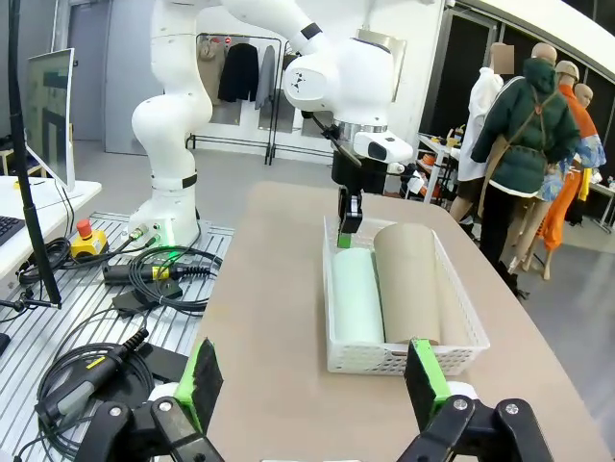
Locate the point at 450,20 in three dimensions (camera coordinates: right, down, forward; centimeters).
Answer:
(169.1, -269.3, 334.5)

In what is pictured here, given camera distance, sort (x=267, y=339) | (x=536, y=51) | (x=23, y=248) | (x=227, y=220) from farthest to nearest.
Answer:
(x=227, y=220), (x=536, y=51), (x=23, y=248), (x=267, y=339)

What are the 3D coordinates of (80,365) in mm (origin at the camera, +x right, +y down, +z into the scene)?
(-395, 206, 488)

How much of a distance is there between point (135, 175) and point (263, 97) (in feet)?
5.319

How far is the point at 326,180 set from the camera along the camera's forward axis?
3605mm

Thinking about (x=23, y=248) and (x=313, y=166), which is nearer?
(x=23, y=248)

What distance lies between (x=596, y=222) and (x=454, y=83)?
10.676ft

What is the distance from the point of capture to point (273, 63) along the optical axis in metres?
3.534

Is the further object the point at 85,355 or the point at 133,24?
the point at 133,24

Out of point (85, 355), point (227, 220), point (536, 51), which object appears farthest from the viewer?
point (227, 220)

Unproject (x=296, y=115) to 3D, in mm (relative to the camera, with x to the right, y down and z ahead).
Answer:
(-146, -1493, 3821)

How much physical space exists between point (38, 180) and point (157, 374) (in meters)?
0.956

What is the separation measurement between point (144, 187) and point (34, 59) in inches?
85.23

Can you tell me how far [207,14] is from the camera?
3191 millimetres

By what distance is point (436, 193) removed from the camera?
9.858 ft

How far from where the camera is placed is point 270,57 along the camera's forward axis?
3.489 m

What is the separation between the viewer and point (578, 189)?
2097mm

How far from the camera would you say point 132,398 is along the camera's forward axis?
18.41 inches

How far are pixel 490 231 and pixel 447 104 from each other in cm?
265.9

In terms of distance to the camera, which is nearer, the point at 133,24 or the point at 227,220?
the point at 227,220

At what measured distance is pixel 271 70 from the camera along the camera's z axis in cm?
357.0

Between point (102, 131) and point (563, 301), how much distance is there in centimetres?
523.4

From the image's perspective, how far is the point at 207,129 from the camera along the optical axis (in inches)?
151.03
